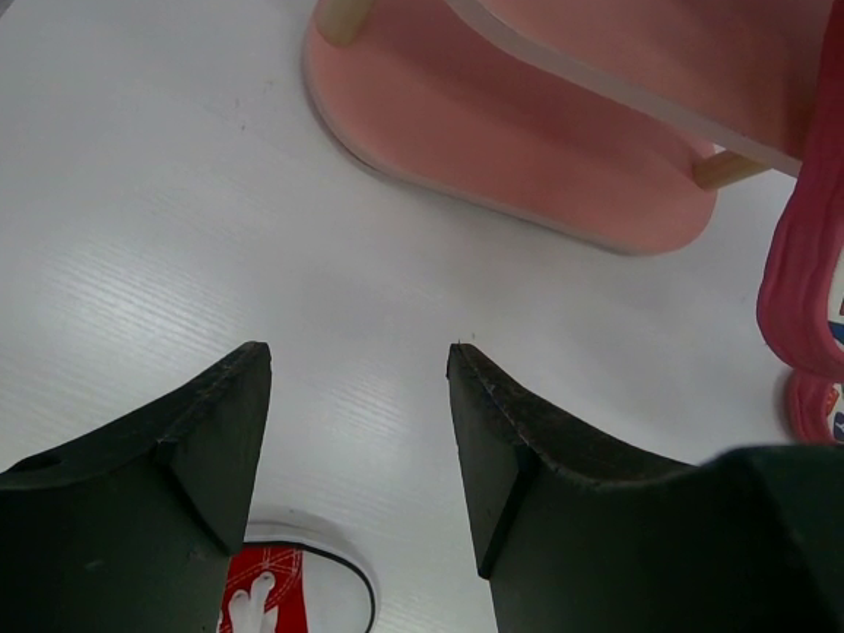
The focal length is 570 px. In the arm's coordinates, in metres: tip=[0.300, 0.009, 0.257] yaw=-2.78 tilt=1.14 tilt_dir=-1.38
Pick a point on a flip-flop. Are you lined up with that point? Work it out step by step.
Flip-flop: at (800, 303)
Spot straight below the gripper: (238, 393)
Offset right in the image ≈ 0.241 m
Offset up in the image ≈ 0.037 m
Image right, in the arm's axes = (cos(yaw), sin(yaw)) = (cos(-2.78), sin(-2.78)) = (-0.935, -0.354)
Image up, in the arm's axes = (-sin(yaw), cos(yaw)) = (0.354, -0.935)
Move = offset right × image right + offset up × image up = 0.241 × (-0.935, -0.354) + 0.037 × (0.354, -0.935) = (-0.212, -0.120) m
Target = tip + move = (0.300, 0.009) + (-0.212, -0.120) = (0.088, -0.111) m
Distance to move = √((-0.212)² + (-0.120)²) = 0.244 m
Lined up (within 0.02 m)? 0.244 ≥ 0.02, so no
